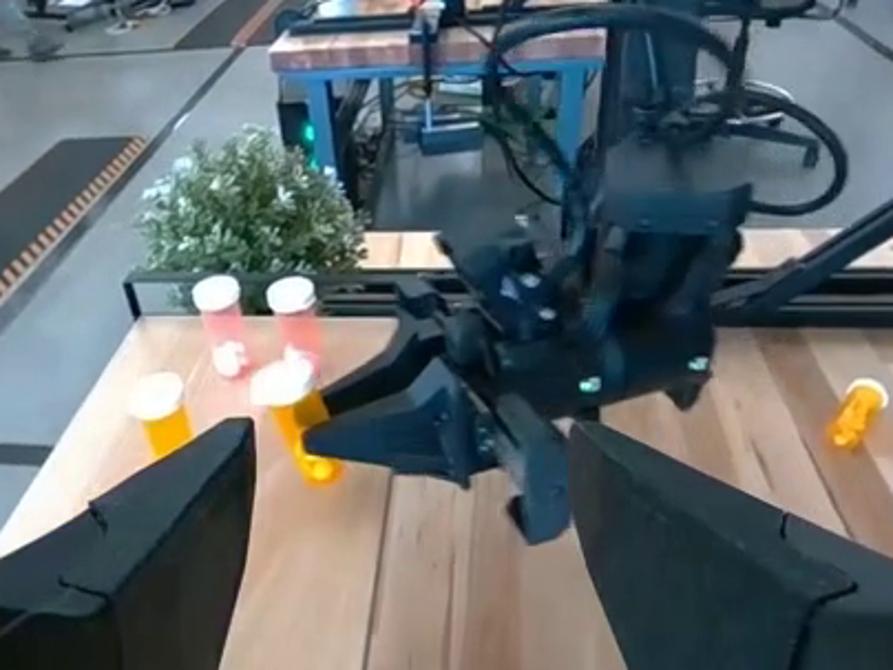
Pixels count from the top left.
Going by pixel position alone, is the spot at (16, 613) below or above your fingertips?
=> below
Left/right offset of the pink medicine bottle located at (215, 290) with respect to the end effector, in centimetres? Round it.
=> left by 10 cm
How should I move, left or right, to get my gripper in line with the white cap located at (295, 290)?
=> left
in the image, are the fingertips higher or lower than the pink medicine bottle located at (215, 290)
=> lower
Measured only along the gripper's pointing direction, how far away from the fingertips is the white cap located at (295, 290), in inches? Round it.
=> 12 in
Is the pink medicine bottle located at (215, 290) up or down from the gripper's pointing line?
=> down
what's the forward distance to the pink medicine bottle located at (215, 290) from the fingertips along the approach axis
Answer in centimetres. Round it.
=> 31 cm
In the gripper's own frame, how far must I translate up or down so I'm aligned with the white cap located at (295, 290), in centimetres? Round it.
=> down by 6 cm
